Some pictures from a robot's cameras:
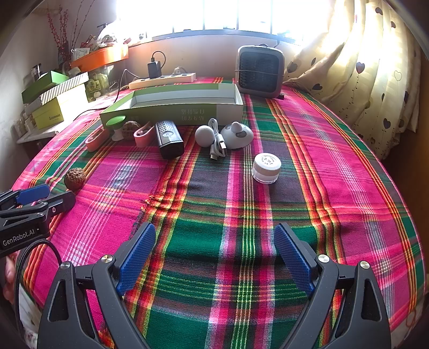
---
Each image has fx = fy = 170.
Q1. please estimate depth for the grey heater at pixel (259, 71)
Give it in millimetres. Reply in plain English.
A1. Looking through the camera, the grey heater at pixel (259, 71) is about 313 mm away.

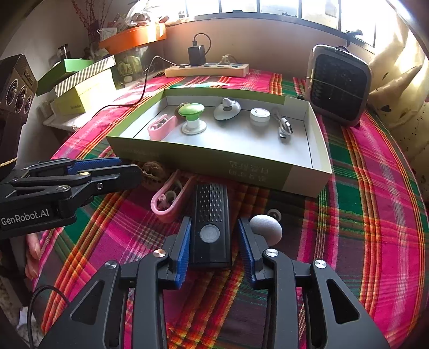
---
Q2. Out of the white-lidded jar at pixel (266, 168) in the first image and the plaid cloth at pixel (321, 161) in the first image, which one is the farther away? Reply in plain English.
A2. Checking the white-lidded jar at pixel (266, 168) in the first image against the plaid cloth at pixel (321, 161) in the first image, the farther from the camera turns out to be the plaid cloth.

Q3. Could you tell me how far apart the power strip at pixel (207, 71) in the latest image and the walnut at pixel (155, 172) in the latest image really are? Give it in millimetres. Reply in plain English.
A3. From the power strip at pixel (207, 71) in the latest image to the walnut at pixel (155, 172) in the latest image it is 391 mm.

